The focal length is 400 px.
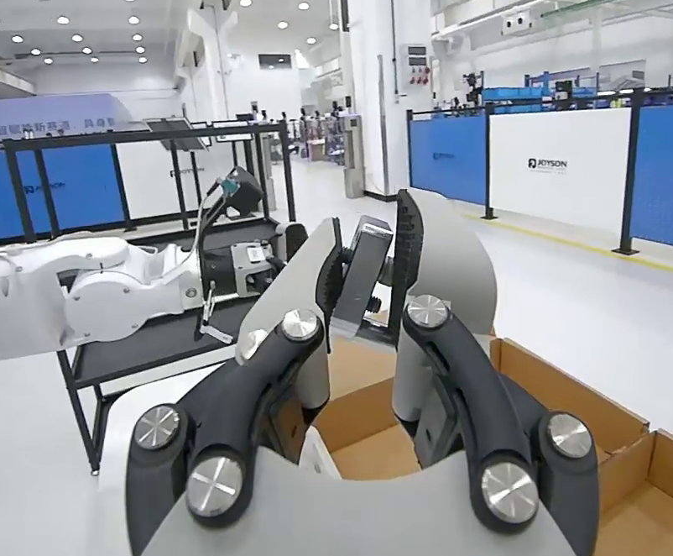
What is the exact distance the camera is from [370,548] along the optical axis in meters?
0.060

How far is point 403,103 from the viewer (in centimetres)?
357.9

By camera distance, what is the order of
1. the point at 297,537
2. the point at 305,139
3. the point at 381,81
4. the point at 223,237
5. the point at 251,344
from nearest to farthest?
1. the point at 297,537
2. the point at 251,344
3. the point at 223,237
4. the point at 381,81
5. the point at 305,139

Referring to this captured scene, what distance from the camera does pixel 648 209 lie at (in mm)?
2754

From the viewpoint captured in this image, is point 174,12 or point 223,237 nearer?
point 223,237

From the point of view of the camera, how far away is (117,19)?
17.877ft

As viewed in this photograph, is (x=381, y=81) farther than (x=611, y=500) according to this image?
Yes

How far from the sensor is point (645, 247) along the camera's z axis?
2.810 metres

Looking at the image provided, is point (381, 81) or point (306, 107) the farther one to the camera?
point (306, 107)

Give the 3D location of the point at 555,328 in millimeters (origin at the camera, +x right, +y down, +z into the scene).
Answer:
(1089, 282, 2000)

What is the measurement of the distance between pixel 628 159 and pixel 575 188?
0.503 m

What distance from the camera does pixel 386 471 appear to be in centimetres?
48.5

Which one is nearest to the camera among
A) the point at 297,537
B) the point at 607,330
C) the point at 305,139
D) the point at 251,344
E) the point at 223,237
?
the point at 297,537

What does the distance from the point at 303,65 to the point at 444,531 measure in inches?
234.78

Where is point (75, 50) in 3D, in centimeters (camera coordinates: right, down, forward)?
(-367.7, -310.6, 557.0)

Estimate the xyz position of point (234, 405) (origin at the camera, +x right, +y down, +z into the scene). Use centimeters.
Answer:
(-1.8, 2.3, 7.8)

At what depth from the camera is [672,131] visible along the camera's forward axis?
243.5 centimetres

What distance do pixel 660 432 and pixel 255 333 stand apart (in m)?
0.492

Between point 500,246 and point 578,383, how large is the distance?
2886 millimetres

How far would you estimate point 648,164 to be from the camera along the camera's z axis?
8.690 ft

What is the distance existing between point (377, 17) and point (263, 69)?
2.243 metres

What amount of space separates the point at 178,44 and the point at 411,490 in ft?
22.563

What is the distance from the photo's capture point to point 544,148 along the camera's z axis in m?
3.300
